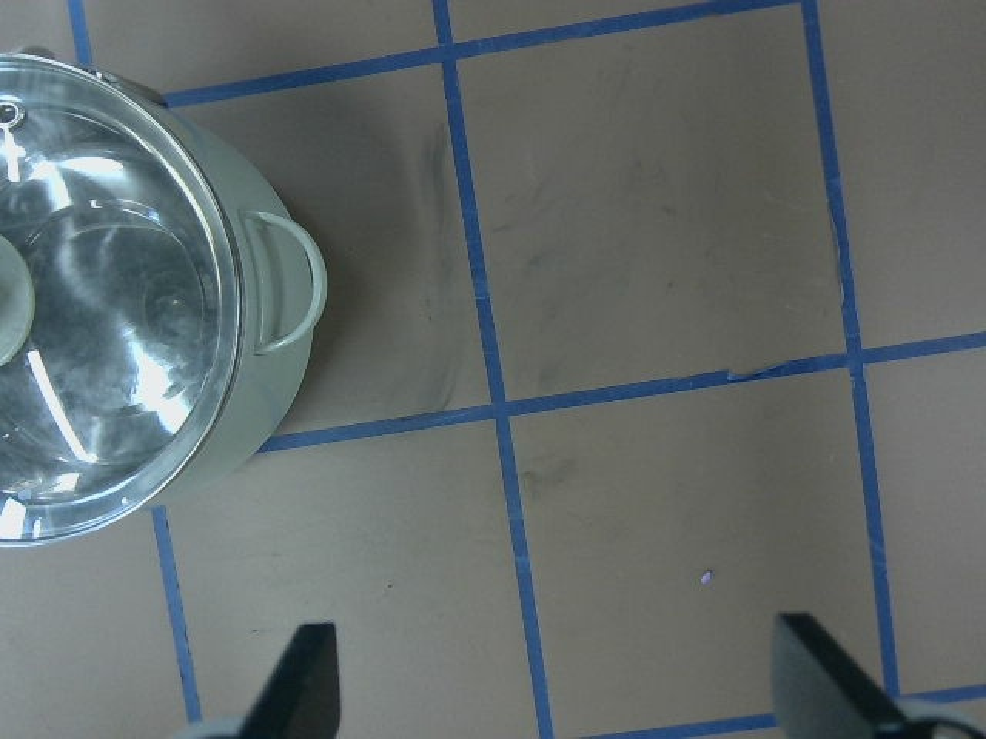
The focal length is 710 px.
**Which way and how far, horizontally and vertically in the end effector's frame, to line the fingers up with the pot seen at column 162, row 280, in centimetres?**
The gripper should go 21.5 centimetres to the left and 8.6 centimetres up.

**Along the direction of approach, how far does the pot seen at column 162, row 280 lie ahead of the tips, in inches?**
Around 11.0 inches to go.

